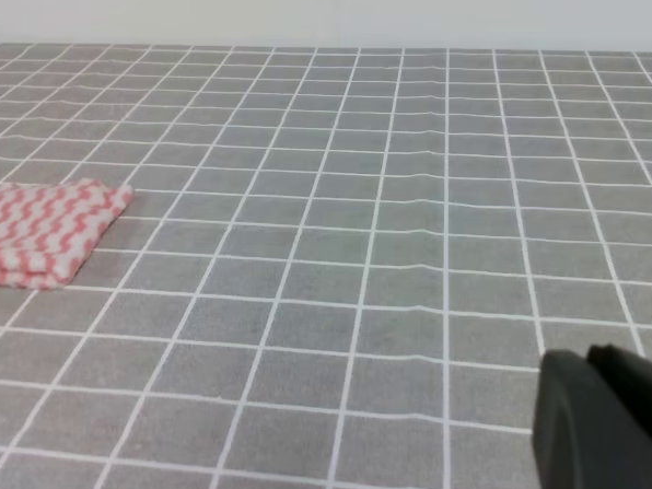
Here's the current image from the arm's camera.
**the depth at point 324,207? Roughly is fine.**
around 18 in

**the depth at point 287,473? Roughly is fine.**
around 11 in

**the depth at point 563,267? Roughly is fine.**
around 15 in

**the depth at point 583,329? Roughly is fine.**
around 13 in

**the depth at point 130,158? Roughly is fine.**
around 20 in

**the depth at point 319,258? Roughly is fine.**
around 16 in

